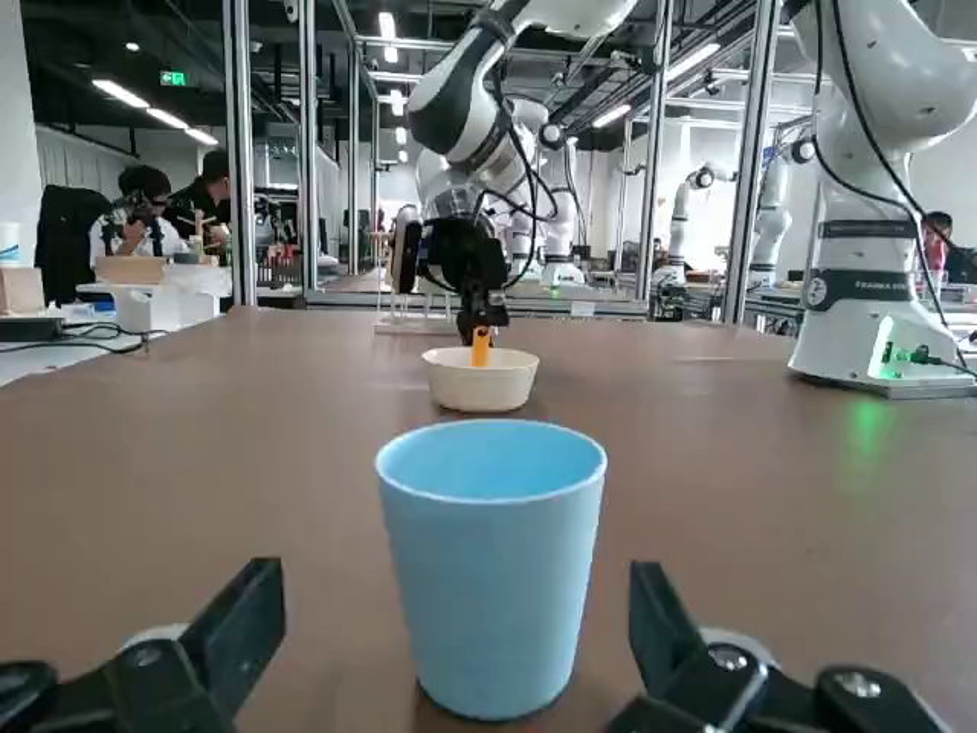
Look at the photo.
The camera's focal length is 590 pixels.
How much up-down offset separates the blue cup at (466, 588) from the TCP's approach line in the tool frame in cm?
It's 1.6 cm down.
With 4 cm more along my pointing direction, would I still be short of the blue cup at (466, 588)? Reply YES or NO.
NO
